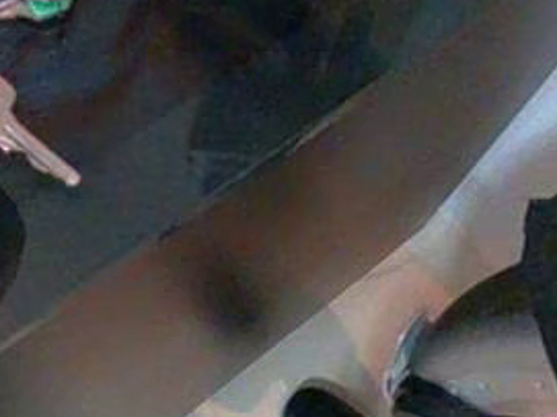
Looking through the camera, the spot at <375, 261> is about 79.6 centimeters away.
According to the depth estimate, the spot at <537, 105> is 65.4 centimeters from the camera.
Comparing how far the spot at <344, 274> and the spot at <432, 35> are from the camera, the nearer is the spot at <432, 35>.
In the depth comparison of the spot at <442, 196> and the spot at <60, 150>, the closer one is the spot at <60, 150>.
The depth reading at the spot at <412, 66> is 31.6 centimeters.
